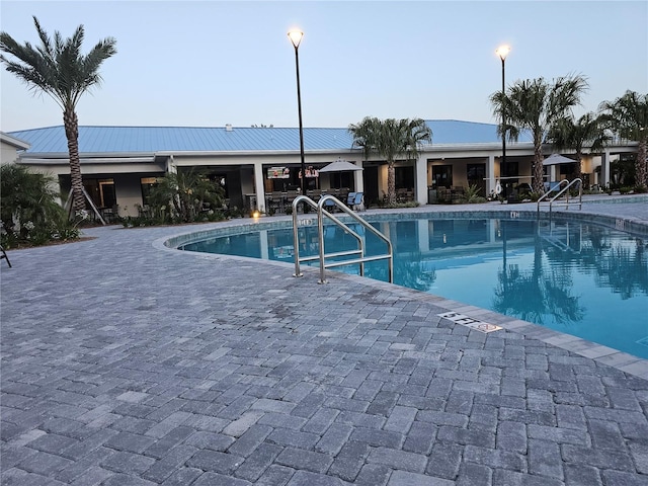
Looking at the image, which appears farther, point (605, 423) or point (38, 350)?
point (38, 350)

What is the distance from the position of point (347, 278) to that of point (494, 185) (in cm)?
1989

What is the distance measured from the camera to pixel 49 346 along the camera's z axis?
3.85 metres

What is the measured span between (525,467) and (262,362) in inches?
74.0

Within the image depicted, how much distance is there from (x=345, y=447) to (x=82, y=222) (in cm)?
1942

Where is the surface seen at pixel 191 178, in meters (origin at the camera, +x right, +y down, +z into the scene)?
(-5.19, -2.53, 17.12)

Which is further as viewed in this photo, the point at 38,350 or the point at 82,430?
the point at 38,350

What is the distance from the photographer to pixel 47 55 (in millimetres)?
15836

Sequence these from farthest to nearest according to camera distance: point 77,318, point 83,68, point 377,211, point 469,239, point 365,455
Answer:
point 377,211 > point 83,68 > point 469,239 > point 77,318 > point 365,455

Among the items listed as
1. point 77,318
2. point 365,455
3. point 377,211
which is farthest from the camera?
point 377,211

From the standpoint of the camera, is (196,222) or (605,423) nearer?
(605,423)

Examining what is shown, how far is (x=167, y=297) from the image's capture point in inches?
215

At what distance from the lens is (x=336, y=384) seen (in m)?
2.77

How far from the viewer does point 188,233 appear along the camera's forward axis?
1385 cm

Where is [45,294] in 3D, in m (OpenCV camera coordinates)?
(-3.83, 0.70, 5.98)

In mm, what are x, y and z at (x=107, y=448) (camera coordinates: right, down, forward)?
(-1106, 1049, 2229)

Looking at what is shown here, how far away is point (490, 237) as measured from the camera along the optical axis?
12102mm

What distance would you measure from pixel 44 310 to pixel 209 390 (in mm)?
3429

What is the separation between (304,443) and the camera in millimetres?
2143

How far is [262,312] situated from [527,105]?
18.7 metres

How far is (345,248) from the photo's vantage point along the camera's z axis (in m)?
12.1

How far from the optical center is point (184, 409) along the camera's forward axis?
2.57m

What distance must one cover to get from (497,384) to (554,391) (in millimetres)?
303
